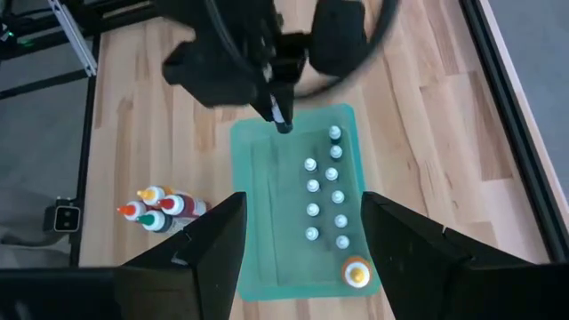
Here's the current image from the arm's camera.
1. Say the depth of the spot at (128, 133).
about 22.3 inches
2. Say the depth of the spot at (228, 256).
about 3.1 inches
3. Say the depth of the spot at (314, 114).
about 19.2 inches
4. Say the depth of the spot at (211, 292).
about 2.6 inches
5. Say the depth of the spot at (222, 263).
about 2.9 inches
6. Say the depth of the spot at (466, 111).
about 17.1 inches
